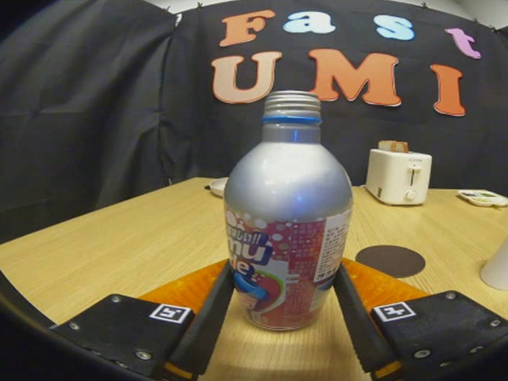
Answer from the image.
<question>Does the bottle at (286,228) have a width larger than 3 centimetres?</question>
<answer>Yep.</answer>
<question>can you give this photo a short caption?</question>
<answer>A robot gripper reaches around a silver and pink bottle on a wooden table, with colourful letters on a dark backdrop behind.</answer>
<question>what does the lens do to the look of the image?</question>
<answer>wide-angle, fisheye-like distortion</answer>
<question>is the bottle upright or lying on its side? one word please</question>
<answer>upright</answer>
